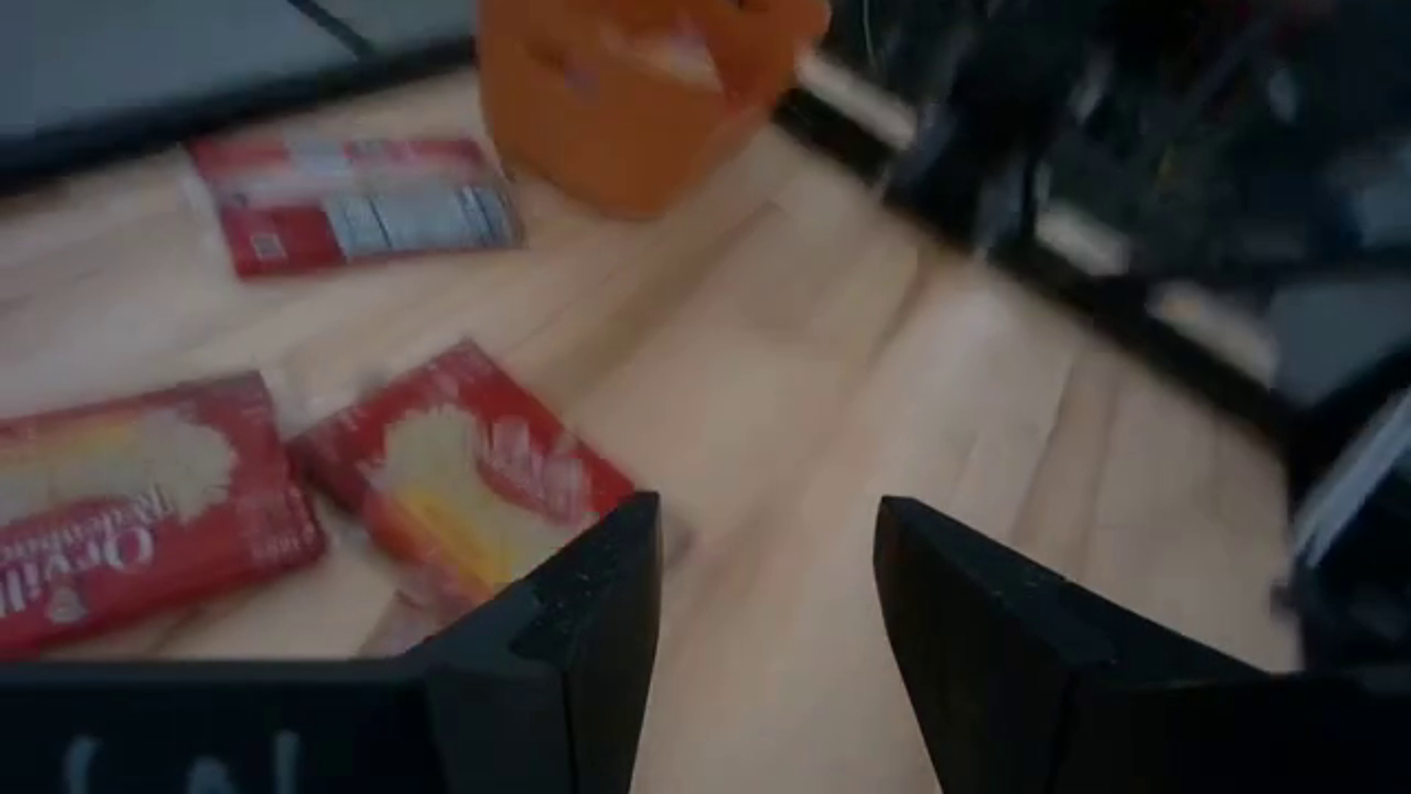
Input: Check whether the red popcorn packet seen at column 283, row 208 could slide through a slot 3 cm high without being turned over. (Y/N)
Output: Y
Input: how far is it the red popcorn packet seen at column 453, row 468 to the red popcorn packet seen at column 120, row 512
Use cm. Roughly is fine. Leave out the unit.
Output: 12
